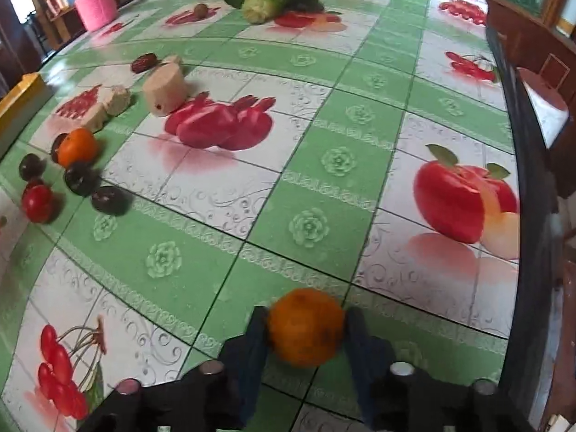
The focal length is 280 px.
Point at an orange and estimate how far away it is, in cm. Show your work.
Pixel: (306, 319)
Opposite edges: (268, 327), (343, 327)
Size in pixels = 343 - 268 = 75 px
Real size ≈ 2.9 cm
Distance from the camera = focal length × real size / size in pixels = 280 × 2.9 / 75 = 10.8 cm
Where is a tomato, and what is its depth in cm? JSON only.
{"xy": [79, 145], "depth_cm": 15.2}
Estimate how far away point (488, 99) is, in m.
0.196
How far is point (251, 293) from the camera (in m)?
0.132
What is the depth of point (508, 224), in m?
0.144
